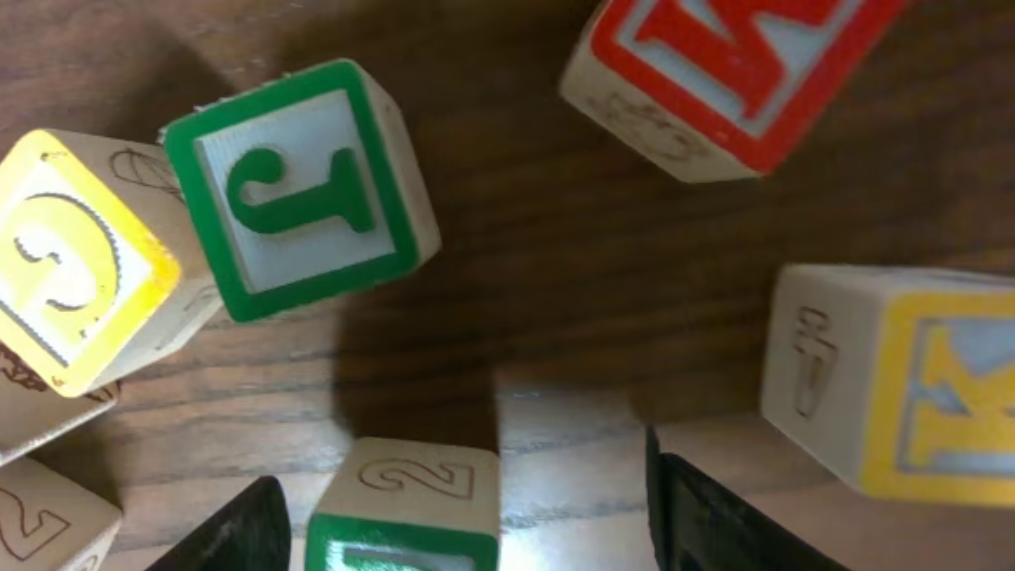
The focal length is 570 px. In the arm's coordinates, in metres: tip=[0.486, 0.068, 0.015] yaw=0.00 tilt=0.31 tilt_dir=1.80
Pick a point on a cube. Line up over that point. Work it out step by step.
Cube: pixel (888, 376)
Going straight down, the gripper lands at: (451, 518)
Offset right in the picture ≈ 0.060 m
Offset up in the picture ≈ 0.029 m
Picture right, in the arm's axes = (cos(yaw), sin(yaw)) = (cos(0.00), sin(0.00)) = (1.000, 0.000)
Picture up, in the arm's axes = (-sin(yaw), cos(yaw)) = (0.000, 1.000)
Move = offset right × picture right + offset up × picture up = 0.060 × (1.000, 0.000) + 0.029 × (0.000, 1.000) = (0.060, 0.029) m
Target = tip + move = (0.486, 0.068) + (0.060, 0.029) = (0.546, 0.097) m
Length of the move = √(0.060² + 0.029²) = 0.067 m
Lined up before moving (within 0.02 m)? 0.067 ≥ 0.02, so no
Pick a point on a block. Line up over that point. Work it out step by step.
Block: pixel (293, 155)
Going straight down, the gripper lands at: (451, 518)
Offset right in the picture ≈ -0.022 m
Offset up in the picture ≈ 0.058 m
Picture right, in the arm's axes = (cos(yaw), sin(yaw)) = (cos(0.00), sin(0.00)) = (1.000, 0.000)
Picture up, in the arm's axes = (-sin(yaw), cos(yaw)) = (0.000, 1.000)
Move = offset right × picture right + offset up × picture up = -0.022 × (1.000, 0.000) + 0.058 × (0.000, 1.000) = (-0.022, 0.058) m
Target = tip + move = (0.486, 0.068) + (-0.022, 0.058) = (0.464, 0.126) m
Length of the move = √((-0.022)² + 0.058²) = 0.062 m
Lined up before moving (within 0.02 m)? 0.062 ≥ 0.02, so no
